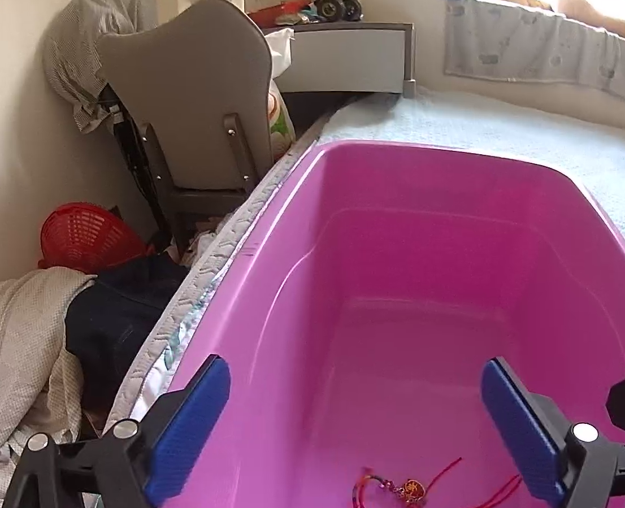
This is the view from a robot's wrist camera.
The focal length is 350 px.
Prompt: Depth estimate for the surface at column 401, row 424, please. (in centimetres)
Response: I'd say 28.0 cm.

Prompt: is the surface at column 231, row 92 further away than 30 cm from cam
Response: yes

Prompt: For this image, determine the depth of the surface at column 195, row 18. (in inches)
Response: It's 20.3 in away.

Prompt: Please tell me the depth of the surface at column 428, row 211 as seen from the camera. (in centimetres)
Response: It's 32.1 cm away.

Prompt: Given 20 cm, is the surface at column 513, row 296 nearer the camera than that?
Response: no

